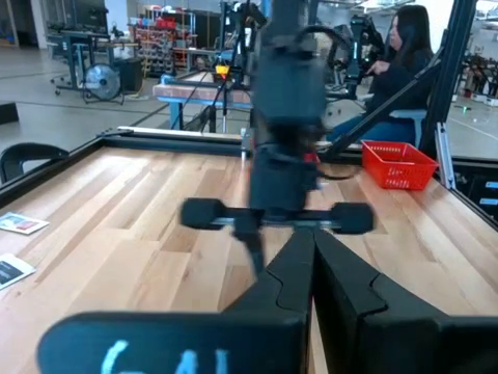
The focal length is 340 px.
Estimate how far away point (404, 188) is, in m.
0.654
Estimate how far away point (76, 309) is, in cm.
31.4
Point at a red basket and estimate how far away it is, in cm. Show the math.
Position in the image: (399, 166)
Edges: (363, 163), (436, 167)
Apparent size = √((436 - 363)² + (167 - 163)²) = 73 px
Physical size ≈ 14.2 cm
Distance = focal length × physical size / apparent size = 340 × 14.2 / 73 = 66.1 cm
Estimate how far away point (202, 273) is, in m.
0.376
